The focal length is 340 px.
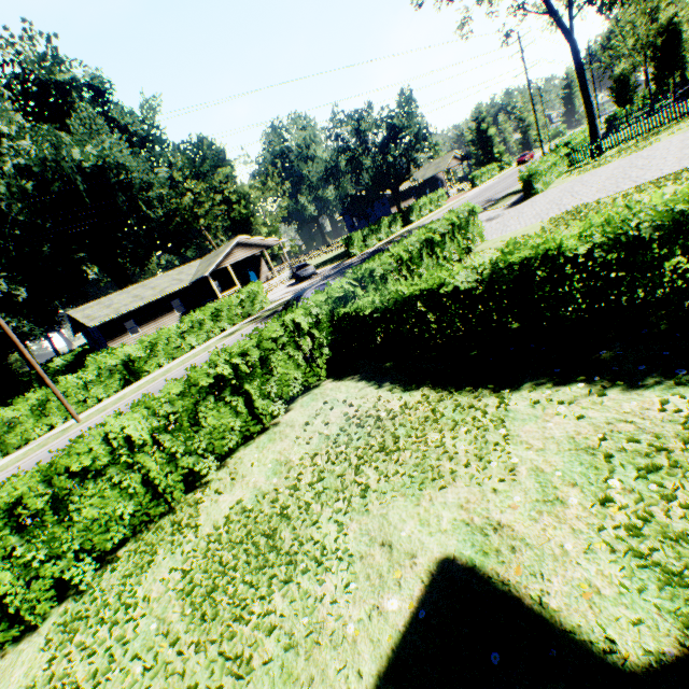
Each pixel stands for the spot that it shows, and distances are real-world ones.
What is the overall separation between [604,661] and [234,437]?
6.46 m

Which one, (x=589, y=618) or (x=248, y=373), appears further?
(x=248, y=373)

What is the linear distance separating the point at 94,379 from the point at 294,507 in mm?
19994

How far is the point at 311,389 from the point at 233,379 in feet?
7.27

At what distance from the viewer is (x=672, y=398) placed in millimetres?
3934

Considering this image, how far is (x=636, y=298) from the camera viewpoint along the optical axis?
5453 millimetres

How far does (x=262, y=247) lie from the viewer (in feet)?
129

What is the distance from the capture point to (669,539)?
277 centimetres

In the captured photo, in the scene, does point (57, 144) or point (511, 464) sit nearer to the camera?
point (511, 464)

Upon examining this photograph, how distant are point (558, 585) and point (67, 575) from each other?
687 centimetres

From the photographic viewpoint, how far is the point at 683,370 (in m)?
4.16

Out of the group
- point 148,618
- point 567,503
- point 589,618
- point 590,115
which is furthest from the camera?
point 590,115

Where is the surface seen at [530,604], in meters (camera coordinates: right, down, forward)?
(1.54, 2.16, 2.86)

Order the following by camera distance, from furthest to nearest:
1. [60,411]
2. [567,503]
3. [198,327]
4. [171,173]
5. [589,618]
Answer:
[171,173], [198,327], [60,411], [567,503], [589,618]

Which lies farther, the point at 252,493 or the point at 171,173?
the point at 171,173

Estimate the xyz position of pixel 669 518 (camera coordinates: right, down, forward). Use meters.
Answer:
(2.74, 1.47, 2.90)

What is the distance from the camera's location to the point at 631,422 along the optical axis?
3.93 metres

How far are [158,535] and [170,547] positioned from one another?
25.1 inches

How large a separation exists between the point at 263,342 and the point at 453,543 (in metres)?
5.74

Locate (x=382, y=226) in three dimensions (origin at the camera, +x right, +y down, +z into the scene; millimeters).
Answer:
(4219, -13014, 38031)

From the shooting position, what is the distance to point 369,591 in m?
3.64

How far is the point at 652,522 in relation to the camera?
294cm

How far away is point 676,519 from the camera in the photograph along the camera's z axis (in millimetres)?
2873
